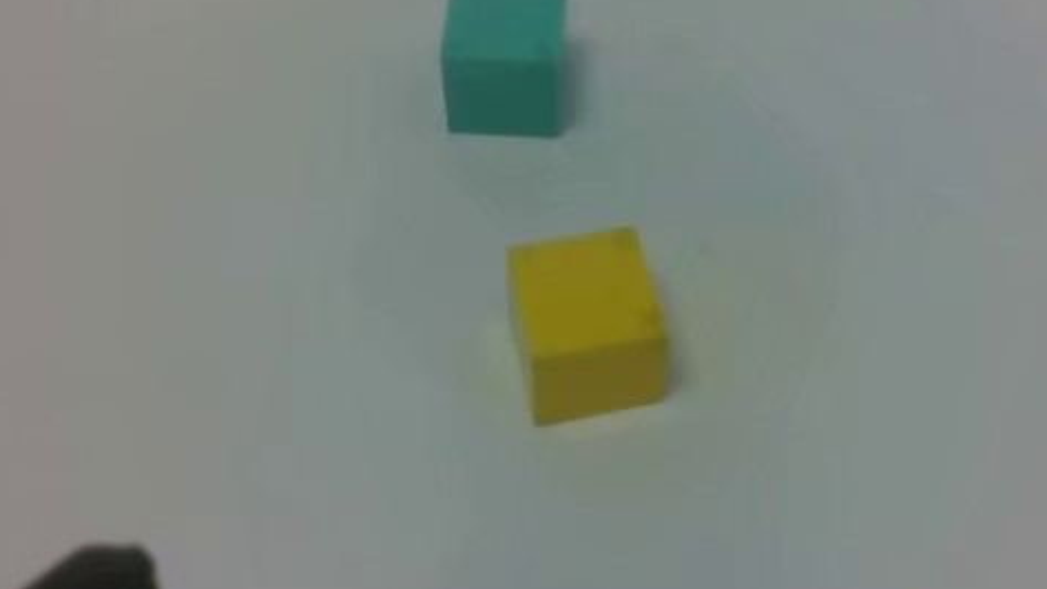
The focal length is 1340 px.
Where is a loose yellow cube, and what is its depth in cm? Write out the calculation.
Location: (587, 322)
Edges: (575, 236), (608, 413)
Apparent span = sqrt((608 - 575)**2 + (413 - 236)**2) = 180 px
True span ~ 5.5 cm
Depth = focal length * true span / apparent span = 1340 * 5.5 / 180 = 40.9 cm
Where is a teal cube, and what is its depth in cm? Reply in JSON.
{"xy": [505, 54], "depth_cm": 47.0}
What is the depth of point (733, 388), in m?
0.428
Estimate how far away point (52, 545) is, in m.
0.390
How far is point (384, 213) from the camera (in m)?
0.473
